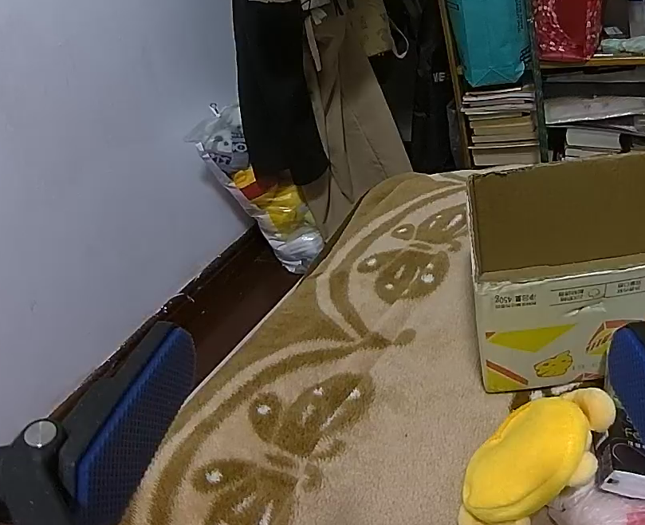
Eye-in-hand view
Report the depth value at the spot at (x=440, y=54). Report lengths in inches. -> Its depth is about 46.5in.
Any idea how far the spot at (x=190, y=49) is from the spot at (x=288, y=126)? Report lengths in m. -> Straight line: 0.366m.
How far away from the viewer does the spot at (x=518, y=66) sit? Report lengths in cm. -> Around 102.2cm.
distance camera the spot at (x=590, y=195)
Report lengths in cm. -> 37.5cm.
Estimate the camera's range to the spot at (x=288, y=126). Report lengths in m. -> The camera is 1.122m from the spot at (x=288, y=126).
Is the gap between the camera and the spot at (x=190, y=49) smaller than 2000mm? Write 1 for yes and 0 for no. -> 1
